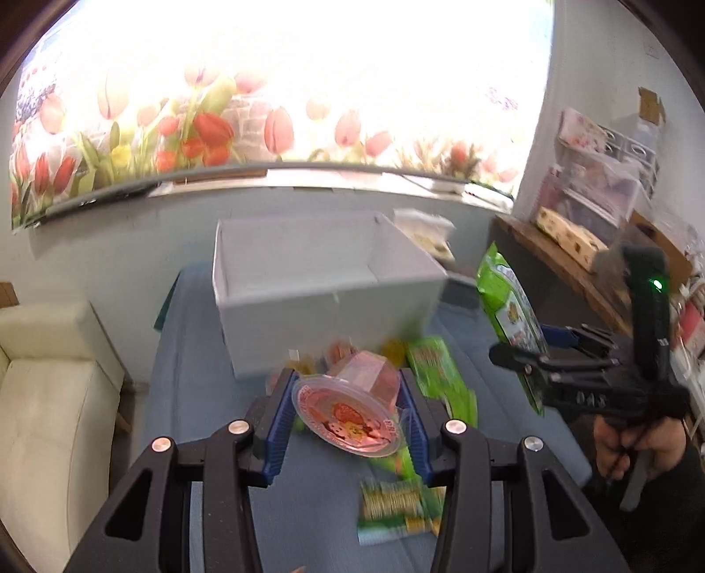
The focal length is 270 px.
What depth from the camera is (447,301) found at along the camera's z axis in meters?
0.48

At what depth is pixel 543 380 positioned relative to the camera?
0.434 ft

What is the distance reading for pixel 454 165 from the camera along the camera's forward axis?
628 millimetres

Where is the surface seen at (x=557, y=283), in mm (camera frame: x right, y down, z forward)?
(1081, -111, 1089)

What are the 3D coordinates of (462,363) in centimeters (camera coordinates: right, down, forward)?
(17.7, 9.1, 38.5)

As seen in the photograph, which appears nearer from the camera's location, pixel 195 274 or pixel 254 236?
pixel 254 236

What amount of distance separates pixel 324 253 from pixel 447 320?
254mm

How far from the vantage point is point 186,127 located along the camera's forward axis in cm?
36.1

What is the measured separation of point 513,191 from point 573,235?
0.25 meters

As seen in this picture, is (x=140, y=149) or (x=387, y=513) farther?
(x=140, y=149)

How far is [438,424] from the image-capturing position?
0.08 m

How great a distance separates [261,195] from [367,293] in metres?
0.38

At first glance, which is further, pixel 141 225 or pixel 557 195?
pixel 557 195

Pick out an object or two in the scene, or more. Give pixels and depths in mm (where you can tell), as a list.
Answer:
- wooden shelf (564, 260): 554 mm
- white box (317, 304): 288 mm
- pink jelly cup (353, 410): 101 mm
- cream sofa (49, 397)
- blue table (198, 397): 278 mm

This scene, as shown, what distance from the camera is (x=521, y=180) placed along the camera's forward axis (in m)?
0.67

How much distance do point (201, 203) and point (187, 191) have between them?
0.05 meters

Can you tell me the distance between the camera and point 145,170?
0.37 metres

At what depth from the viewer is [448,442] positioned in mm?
70
